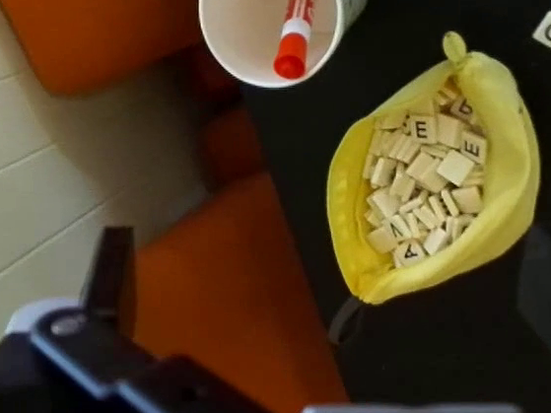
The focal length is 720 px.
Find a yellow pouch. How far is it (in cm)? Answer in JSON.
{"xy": [378, 281], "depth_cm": 50.1}
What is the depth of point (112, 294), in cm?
12.7
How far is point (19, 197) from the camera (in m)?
0.710
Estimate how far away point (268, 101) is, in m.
0.559
